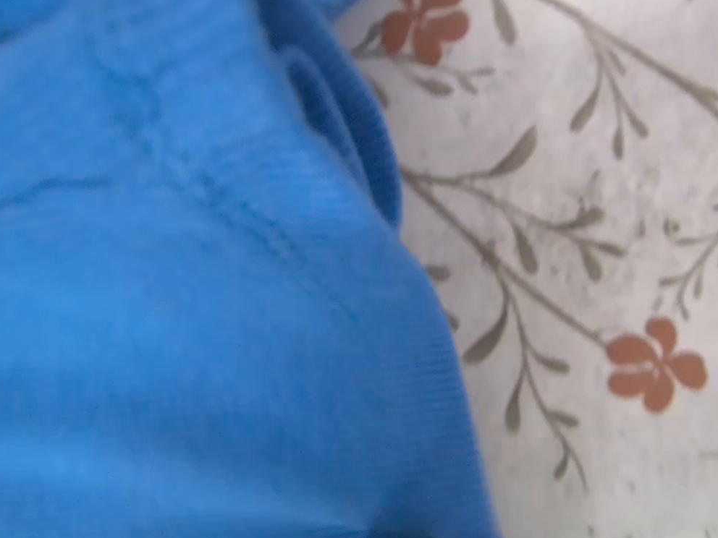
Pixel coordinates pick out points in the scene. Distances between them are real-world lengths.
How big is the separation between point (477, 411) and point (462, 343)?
14mm

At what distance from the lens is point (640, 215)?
8.5 centimetres

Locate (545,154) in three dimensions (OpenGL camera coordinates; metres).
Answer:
(0.035, 0.020, -0.088)

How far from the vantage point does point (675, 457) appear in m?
0.089

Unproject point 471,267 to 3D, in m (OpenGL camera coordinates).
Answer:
(0.023, 0.000, -0.093)

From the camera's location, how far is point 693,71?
3.19 inches

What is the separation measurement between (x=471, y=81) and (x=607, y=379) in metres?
0.060

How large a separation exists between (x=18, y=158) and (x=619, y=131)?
9.8cm

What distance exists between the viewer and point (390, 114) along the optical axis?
0.306 feet

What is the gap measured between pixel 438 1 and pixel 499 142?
26mm

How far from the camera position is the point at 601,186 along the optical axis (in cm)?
8.6

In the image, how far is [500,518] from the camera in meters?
0.098

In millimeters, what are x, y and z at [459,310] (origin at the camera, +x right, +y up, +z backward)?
(21, -8, -95)

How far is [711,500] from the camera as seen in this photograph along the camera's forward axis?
0.088 m

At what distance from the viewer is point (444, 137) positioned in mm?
92

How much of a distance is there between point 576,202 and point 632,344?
0.029 metres

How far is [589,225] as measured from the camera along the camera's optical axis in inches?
3.45
